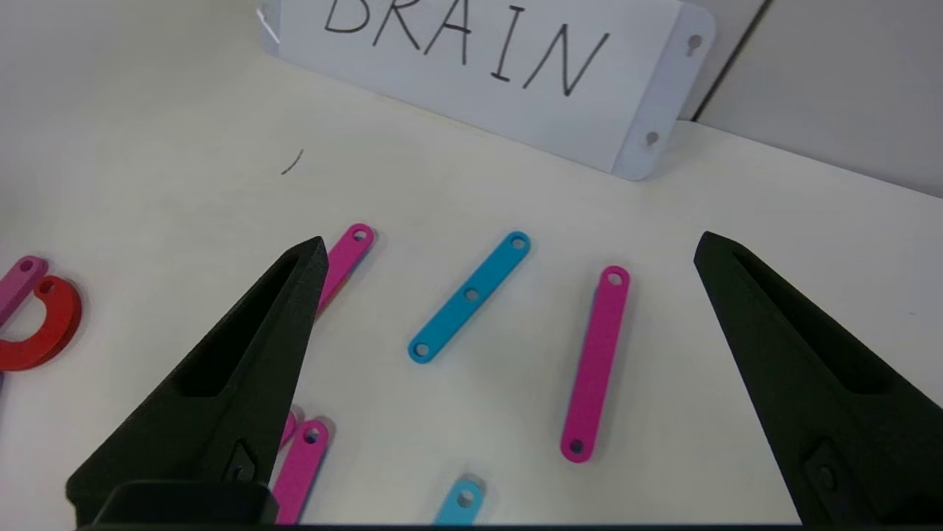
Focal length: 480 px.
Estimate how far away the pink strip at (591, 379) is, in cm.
31.3
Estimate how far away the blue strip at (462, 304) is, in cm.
33.5
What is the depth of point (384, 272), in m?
0.344
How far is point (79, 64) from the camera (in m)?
0.417
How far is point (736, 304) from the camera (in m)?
0.108
